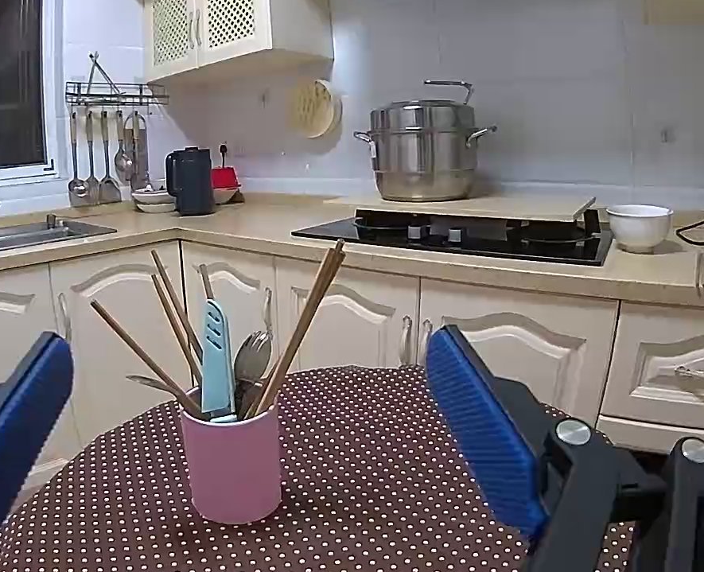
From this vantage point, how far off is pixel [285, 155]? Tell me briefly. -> From the lens, pixel [285, 155] is about 1.740 m away.
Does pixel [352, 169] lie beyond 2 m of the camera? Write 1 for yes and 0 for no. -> 0
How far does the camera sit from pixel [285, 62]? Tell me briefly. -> From the lens, pixel [285, 62] is about 1.477 m away.
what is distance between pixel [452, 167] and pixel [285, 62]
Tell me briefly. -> As the crow flies, pixel [452, 167] to pixel [285, 62] is 0.745 m.
